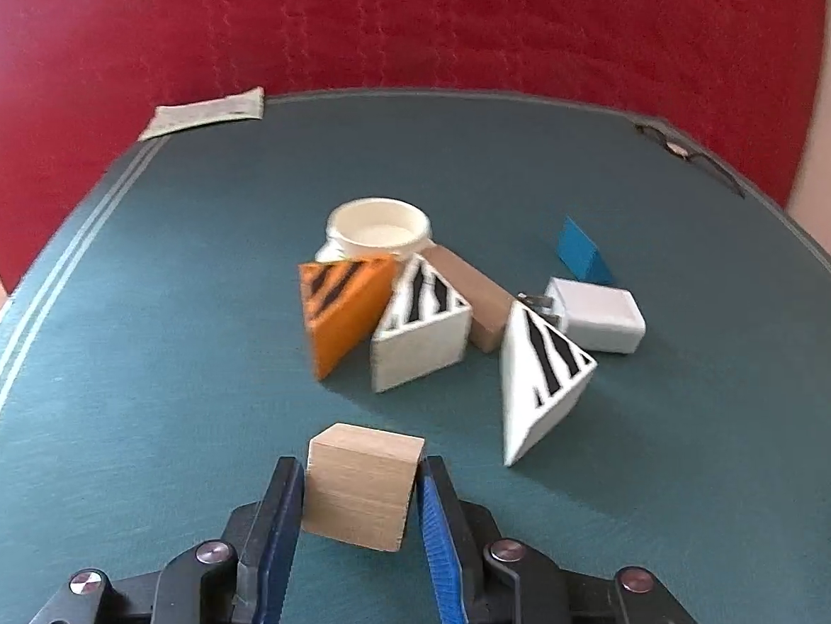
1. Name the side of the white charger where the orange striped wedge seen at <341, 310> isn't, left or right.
right
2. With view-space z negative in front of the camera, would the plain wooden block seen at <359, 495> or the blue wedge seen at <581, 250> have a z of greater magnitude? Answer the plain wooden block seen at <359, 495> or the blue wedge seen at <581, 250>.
the blue wedge
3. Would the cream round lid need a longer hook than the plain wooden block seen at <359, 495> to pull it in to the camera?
yes
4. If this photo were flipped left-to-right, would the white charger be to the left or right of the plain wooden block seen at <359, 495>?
left
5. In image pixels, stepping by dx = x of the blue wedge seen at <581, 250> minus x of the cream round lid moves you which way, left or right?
right
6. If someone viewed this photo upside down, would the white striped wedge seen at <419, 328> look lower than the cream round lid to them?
no
